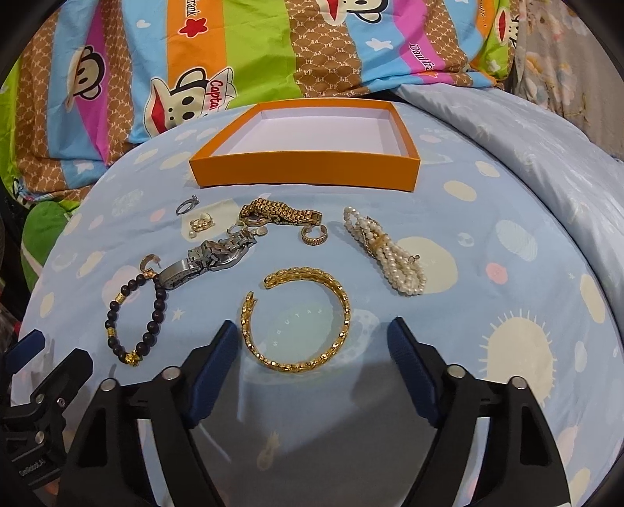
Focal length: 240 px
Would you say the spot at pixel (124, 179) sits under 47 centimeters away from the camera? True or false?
true

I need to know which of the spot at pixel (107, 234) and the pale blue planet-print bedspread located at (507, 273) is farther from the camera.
The spot at pixel (107, 234) is further.

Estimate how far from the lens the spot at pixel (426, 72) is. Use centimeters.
Its depth is about 39.6 centimeters.

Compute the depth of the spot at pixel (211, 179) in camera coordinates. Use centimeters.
The depth is 20.6 centimeters.

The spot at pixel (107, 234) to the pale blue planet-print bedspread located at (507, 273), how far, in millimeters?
Around 366 millimeters.

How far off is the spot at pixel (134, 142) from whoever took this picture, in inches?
14.6 inches, roughly.

